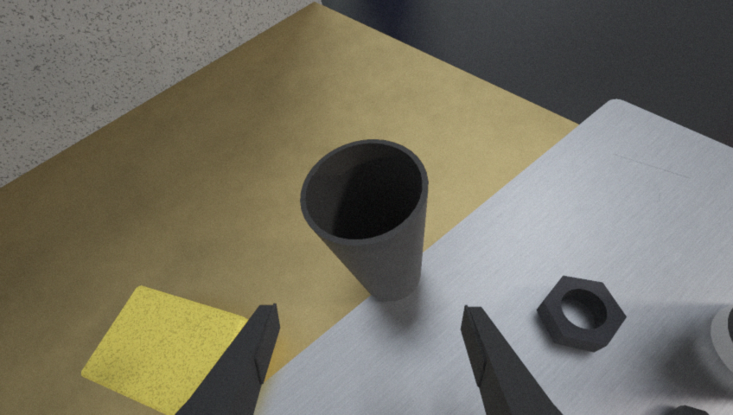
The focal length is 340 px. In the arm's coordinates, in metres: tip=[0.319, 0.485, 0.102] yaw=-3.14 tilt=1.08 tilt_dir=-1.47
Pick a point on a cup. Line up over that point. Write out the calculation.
Cup: pixel (369, 207)
Spot straight below the gripper: (404, 370)
Error right in the image ≈ -0.015 m
Error up in the image ≈ 0.094 m
Image right, in the arm's axes = (cos(yaw), sin(yaw)) = (cos(-3.14), sin(-3.14)) = (-1.000, -0.002)
Image up, in the arm's axes = (-sin(yaw), cos(yaw)) = (0.002, -1.000)
Move = error right · image right + error up · image up = -0.015 · (-1.000, -0.002) + 0.094 · (0.002, -1.000) = (0.015, -0.094) m
New position = tip + move = (0.319, 0.485) + (0.015, -0.094) = (0.334, 0.391) m
Length of the move = √(0.015² + (-0.094)²) = 0.095 m
Lined up before the move (within 0.02 m)? 0.095 ≥ 0.02, so no
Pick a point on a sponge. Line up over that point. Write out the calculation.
Sponge: pixel (162, 348)
Spot straight below the gripper: (404, 370)
Error right in the image ≈ -0.155 m
Error up in the image ≈ 0.009 m
Image right, in the arm's axes = (cos(yaw), sin(yaw)) = (cos(-3.14), sin(-3.14)) = (-1.000, -0.002)
Image up, in the arm's axes = (-sin(yaw), cos(yaw)) = (0.002, -1.000)
Move = error right · image right + error up · image up = -0.155 · (-1.000, -0.002) + 0.009 · (0.002, -1.000) = (0.155, -0.009) m
New position = tip + move = (0.319, 0.485) + (0.155, -0.009) = (0.474, 0.476) m
Length of the move = √(0.155² + (-0.009)²) = 0.155 m
Lined up before the move (within 0.02 m)? 0.155 ≥ 0.02, so no
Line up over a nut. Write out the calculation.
Nut: pixel (594, 302)
Spot straight below the gripper: (404, 370)
Error right in the image ≈ 0.122 m
Error up in the image ≈ 0.037 m
Image right, in the arm's axes = (cos(yaw), sin(yaw)) = (cos(-3.14), sin(-3.14)) = (-1.000, -0.002)
Image up, in the arm's axes = (-sin(yaw), cos(yaw)) = (0.002, -1.000)
Move = error right · image right + error up · image up = 0.122 · (-1.000, -0.002) + 0.037 · (0.002, -1.000) = (-0.122, -0.037) m
New position = tip + move = (0.319, 0.485) + (-0.122, -0.037) = (0.197, 0.448) m
Length of the move = √((-0.122)² + (-0.037)²) = 0.127 m
Lined up before the move (within 0.02 m)? 0.127 ≥ 0.02, so no
